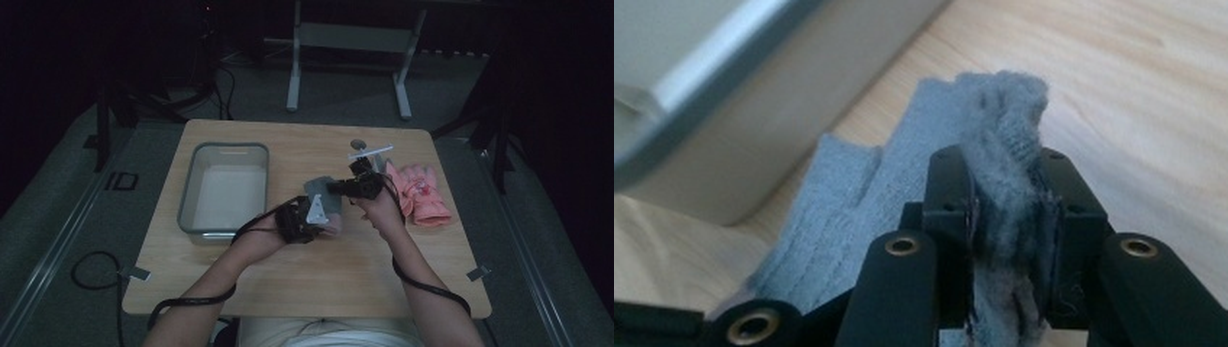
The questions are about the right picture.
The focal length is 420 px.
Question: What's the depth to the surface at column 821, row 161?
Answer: Estimated at 16.2 centimeters.

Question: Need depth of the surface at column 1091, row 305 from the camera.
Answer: Close to 7.3 centimeters.

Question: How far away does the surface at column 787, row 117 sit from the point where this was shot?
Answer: 24.4 centimeters, roughly.

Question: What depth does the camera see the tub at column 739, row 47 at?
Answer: Roughly 20.0 centimeters.

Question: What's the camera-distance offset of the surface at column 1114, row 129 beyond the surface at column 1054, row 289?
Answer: I'd say 13.6 centimeters.

